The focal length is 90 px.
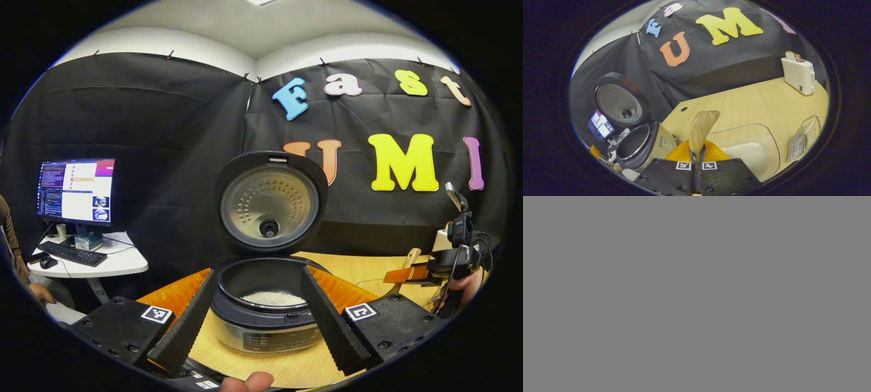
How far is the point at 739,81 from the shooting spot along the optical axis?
1.819 feet

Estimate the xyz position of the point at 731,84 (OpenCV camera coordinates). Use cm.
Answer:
(25.7, -18.1, 60.1)

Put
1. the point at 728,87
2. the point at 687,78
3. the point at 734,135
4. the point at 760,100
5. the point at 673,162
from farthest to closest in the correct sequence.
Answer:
the point at 687,78 > the point at 728,87 > the point at 760,100 > the point at 734,135 > the point at 673,162

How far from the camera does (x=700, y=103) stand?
63.3cm

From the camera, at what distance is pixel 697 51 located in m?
0.53

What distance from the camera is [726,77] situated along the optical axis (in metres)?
0.58

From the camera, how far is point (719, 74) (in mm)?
578

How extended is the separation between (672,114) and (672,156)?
0.63 meters

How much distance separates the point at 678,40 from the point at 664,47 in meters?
0.18

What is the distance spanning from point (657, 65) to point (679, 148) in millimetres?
915

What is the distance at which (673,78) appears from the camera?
77.9cm

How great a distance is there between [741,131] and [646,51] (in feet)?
3.71

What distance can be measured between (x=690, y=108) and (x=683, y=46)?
557 mm

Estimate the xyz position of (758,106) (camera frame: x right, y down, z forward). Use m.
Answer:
(0.281, 0.003, 0.330)

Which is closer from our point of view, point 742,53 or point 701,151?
point 701,151

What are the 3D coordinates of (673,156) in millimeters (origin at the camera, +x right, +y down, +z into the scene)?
(-26, 68, 86)

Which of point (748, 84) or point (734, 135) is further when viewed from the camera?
point (748, 84)

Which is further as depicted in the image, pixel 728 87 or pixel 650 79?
pixel 650 79

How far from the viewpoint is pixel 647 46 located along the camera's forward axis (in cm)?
64.2

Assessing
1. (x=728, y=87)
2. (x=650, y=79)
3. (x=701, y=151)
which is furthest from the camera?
(x=650, y=79)

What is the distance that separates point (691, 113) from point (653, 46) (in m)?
0.85

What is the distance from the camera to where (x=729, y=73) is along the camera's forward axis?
1.777 feet

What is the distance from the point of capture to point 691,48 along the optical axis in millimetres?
530
